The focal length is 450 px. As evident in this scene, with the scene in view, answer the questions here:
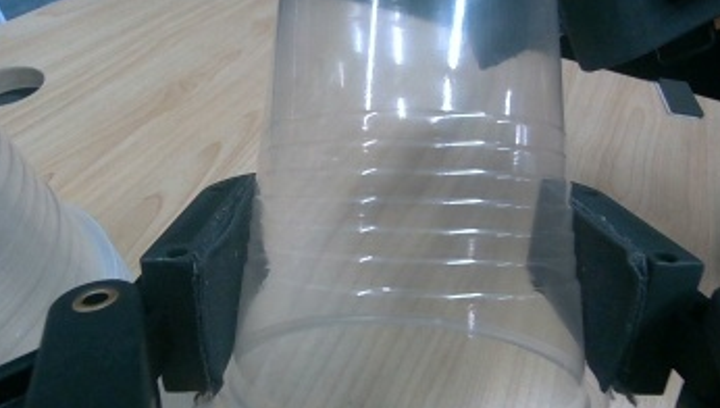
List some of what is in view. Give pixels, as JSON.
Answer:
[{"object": "clear plastic cup", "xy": [415, 202]}]

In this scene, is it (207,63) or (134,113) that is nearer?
(134,113)

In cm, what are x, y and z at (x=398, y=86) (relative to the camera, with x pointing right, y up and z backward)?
(0.7, 2.3, -8.7)

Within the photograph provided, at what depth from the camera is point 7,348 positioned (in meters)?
0.076

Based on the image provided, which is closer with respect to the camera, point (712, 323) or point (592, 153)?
point (712, 323)

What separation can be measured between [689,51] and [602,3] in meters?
0.094

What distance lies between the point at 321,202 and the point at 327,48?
31 mm

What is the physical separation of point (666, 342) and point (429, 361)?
11.9 cm

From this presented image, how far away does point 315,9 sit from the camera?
0.290 ft

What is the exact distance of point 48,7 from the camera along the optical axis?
1.272 ft

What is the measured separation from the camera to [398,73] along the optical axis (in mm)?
87

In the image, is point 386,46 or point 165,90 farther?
point 165,90

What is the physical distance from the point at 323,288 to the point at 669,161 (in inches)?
11.12

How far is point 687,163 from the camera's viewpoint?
0.281 meters

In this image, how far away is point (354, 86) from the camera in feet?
0.290

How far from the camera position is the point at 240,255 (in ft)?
0.294

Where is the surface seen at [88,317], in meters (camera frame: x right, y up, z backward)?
(-0.038, -0.016, -0.063)

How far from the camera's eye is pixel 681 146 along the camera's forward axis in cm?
29.3
